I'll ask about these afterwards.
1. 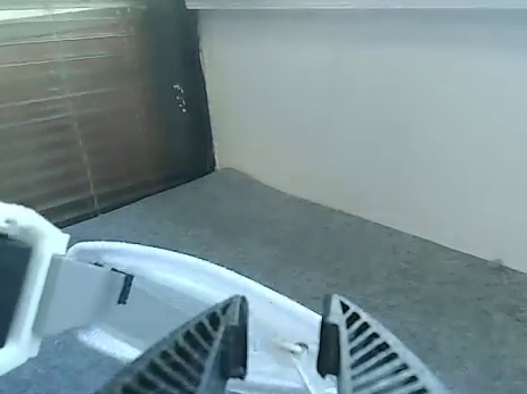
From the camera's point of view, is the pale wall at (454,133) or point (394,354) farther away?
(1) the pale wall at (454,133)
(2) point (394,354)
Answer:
1
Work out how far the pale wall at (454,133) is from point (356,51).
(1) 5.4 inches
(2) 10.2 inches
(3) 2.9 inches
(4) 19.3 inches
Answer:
1
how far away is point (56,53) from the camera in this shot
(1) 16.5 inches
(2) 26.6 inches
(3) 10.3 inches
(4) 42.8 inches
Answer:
2
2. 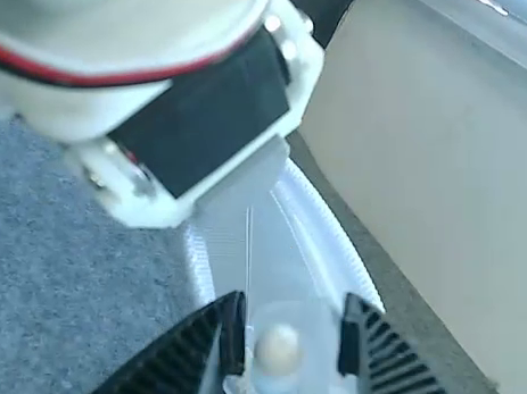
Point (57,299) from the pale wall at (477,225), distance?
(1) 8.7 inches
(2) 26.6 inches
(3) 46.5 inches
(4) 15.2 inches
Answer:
4
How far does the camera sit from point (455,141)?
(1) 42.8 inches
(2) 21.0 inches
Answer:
2
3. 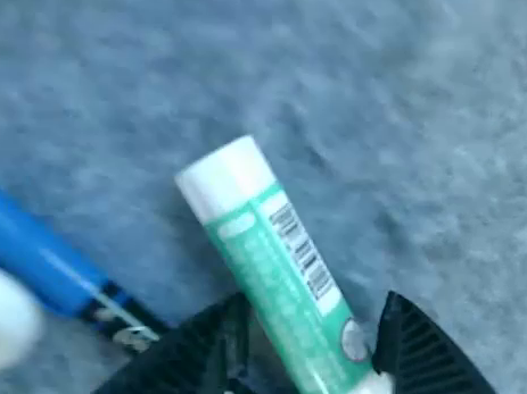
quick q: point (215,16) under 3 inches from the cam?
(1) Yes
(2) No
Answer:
2
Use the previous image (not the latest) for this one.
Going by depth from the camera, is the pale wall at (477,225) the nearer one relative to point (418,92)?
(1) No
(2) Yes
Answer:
2
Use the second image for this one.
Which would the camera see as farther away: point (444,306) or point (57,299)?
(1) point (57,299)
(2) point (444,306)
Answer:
2
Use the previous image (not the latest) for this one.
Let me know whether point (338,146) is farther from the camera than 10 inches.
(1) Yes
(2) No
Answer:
1
